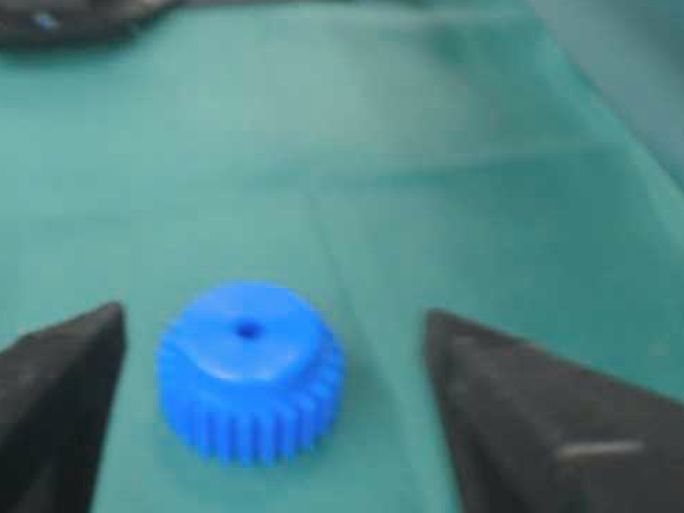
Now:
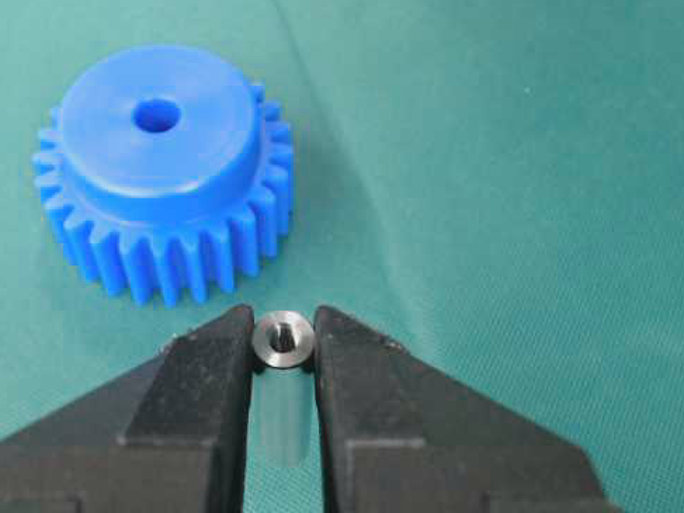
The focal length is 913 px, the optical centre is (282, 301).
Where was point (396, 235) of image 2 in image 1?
[416, 427]
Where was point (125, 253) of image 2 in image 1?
[218, 423]
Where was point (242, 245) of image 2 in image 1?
[303, 424]
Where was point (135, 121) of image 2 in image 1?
[233, 328]
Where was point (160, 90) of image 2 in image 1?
[252, 310]
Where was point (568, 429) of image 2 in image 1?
out of view
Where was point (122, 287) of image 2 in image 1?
[212, 451]
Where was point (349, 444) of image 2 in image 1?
on the gripper
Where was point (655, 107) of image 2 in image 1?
[614, 348]
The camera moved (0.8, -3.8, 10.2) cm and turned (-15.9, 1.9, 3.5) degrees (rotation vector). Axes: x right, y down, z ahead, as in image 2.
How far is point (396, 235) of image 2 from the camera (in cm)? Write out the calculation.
Same point in image 1: (416, 427)
Lens distortion: small
Without the rotation = (416, 427) rotated by (15.9, -1.9, -3.5) degrees = (385, 165)
Parallax in y = 165 - 235 = -70 px
Pixels from centre = 165 - 301 = -136 px
Depth = (focal length · move down - pixels from centre · move ahead) / parallax = (913 · (-3.8) - (-136) · 10.2) / (-70) = (-3469.4 - (-1387.2)) / (-70) = -2082.2 / (-70) = 29.7 cm
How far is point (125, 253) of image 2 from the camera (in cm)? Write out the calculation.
Same point in image 1: (218, 423)
Lens distortion: small
Without the rotation = (218, 423) rotated by (15.9, -1.9, -3.5) degrees = (187, 173)
Parallax in y = 173 - 253 = -80 px
Pixels from centre = 173 - 301 = -128 px
Depth = (focal length · move down - pixels from centre · move ahead) / parallax = (913 · (-3.8) - (-128) · 10.2) / (-80) = (-3469.4 - (-1305.6)) / (-80) = -2163.8 / (-80) = 27.0 cm
